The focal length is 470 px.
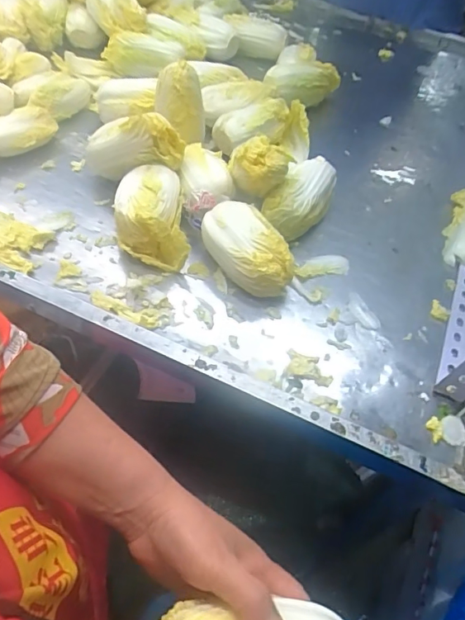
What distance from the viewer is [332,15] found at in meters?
1.068

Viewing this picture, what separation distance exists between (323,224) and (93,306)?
335 millimetres

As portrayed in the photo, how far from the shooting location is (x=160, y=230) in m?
0.552

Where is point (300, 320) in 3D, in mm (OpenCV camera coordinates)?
(81, 13, 567)

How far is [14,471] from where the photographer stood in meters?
0.310

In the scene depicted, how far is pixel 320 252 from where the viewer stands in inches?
25.07

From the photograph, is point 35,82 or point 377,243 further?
point 35,82

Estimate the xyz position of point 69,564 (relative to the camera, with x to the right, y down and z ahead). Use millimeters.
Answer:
(-101, 158, 294)

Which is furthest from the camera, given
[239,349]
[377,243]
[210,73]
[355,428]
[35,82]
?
[210,73]

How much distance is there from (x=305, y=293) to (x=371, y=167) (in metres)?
0.303

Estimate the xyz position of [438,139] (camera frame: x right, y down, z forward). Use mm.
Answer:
(372, -309, 846)

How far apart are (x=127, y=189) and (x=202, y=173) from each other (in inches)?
4.02

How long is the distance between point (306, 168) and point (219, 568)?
0.516m

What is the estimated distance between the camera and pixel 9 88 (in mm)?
704

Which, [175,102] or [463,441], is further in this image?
[175,102]

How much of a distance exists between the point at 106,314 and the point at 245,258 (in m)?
0.167

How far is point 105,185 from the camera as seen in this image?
677 mm

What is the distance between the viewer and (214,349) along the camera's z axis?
1.704 feet

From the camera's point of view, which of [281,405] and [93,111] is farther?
[93,111]

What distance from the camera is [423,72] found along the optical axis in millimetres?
993

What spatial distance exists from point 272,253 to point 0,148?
43.9 centimetres

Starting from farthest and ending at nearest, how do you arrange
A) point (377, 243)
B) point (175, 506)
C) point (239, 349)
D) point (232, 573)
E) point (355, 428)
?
point (377, 243), point (239, 349), point (355, 428), point (175, 506), point (232, 573)

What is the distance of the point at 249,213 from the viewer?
57.9cm
